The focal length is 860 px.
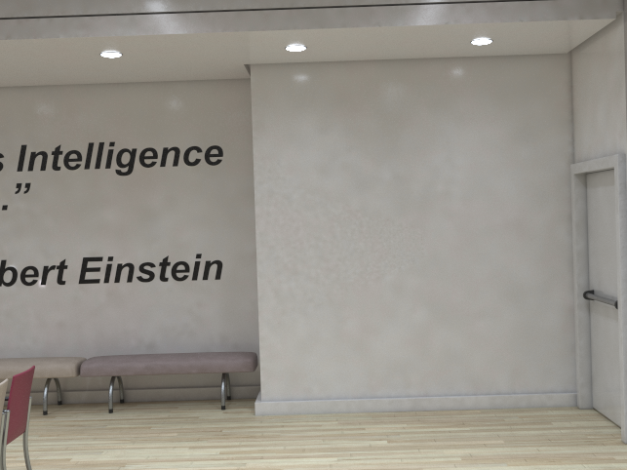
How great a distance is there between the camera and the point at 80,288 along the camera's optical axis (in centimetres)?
956

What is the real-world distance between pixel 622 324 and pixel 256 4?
4.00 metres

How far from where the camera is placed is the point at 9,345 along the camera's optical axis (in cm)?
960

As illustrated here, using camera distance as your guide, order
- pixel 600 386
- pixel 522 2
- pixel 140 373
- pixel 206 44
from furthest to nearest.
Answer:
pixel 140 373 → pixel 600 386 → pixel 206 44 → pixel 522 2

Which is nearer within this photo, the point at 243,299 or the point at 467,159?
the point at 467,159

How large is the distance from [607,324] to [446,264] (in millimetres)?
1643

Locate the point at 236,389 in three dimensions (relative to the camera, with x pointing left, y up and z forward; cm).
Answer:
(84, -169, 949)

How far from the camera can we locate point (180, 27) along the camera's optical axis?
23.3 feet

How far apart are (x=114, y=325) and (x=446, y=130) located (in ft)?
13.7

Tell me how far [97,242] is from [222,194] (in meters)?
1.48

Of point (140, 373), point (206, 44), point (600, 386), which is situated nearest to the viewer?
point (206, 44)

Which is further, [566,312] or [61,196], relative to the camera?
[61,196]

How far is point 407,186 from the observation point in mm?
8631

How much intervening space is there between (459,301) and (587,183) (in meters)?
1.69

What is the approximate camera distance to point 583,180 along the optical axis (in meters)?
8.40

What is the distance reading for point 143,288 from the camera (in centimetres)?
955

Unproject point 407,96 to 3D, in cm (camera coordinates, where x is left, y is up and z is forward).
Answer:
(-93, 139, 861)

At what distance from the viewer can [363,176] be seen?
8638 mm

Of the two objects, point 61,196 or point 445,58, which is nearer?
point 445,58

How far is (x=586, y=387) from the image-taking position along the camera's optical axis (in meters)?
8.44

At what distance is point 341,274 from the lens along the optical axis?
8658mm

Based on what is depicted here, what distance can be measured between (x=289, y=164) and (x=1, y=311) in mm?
3686

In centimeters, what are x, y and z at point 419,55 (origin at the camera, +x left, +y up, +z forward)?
(-103, 174, 837)
